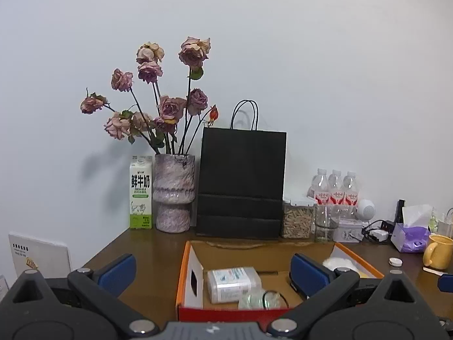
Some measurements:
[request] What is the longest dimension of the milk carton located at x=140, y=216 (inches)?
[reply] It's about 9.1 inches long.
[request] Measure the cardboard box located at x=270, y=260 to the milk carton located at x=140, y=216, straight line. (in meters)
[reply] roughly 0.445 meters
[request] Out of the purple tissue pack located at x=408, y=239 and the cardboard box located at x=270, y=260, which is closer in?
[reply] That would be the cardboard box.
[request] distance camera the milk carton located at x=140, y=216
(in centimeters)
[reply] It's roughly 75.1 centimeters from the lens.
